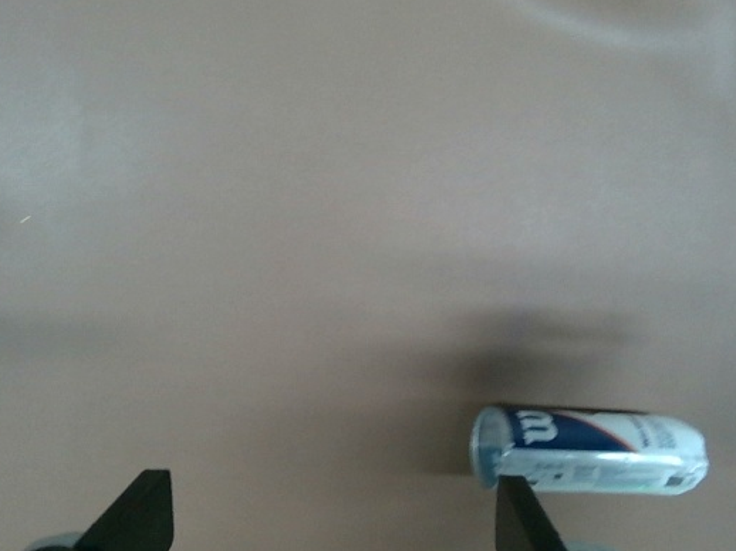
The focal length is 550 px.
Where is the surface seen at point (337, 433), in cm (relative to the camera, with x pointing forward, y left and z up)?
(51.2, 2.9, -14.9)

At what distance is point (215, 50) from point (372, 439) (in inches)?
14.61

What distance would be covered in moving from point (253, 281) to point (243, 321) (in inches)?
1.44

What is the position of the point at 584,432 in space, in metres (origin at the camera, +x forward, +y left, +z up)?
(0.456, -0.182, -0.132)

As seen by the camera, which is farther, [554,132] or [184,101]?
[554,132]

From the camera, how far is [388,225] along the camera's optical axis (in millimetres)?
500

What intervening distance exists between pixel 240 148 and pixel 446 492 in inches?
14.89

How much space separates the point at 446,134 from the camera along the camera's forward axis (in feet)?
1.639

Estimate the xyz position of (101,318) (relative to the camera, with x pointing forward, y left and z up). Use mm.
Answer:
(468, 228, -37)

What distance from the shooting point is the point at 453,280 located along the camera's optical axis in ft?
1.688

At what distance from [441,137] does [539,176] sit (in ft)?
0.332

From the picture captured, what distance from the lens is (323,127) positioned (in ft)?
1.579

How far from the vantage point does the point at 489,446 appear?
0.460 m

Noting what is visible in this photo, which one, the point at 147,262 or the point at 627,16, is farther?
the point at 627,16

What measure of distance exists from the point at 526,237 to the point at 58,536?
0.503 metres

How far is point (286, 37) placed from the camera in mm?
469

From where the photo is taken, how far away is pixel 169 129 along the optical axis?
0.462 meters

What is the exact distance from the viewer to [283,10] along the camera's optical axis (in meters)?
0.466

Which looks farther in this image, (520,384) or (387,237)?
(520,384)

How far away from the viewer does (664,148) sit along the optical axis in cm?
53.5

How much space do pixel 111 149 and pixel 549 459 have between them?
440mm
